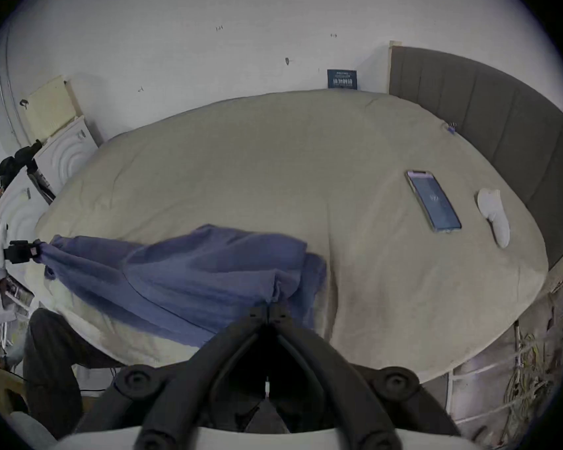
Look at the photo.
depth at the point at (350,202) = 28.2 centimetres.
depth at the point at (217,121) = 61.2 centimetres.
depth at the point at (136,288) = 16.5 centimetres.
depth at the point at (422,277) = 19.5 centimetres.
depth at the point at (368,247) = 23.2 centimetres.
depth at the point at (310,246) = 24.2 centimetres.
